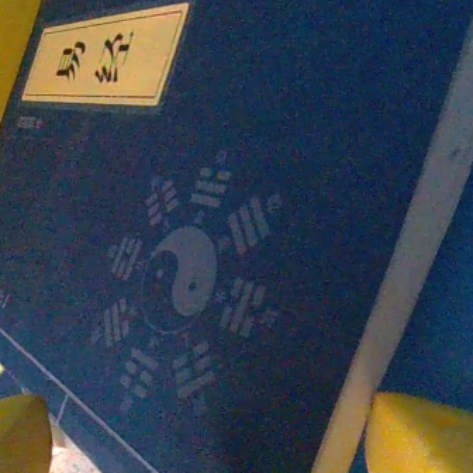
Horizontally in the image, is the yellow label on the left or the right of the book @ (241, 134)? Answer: left
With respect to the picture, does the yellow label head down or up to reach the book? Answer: down
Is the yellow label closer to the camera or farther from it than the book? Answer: farther
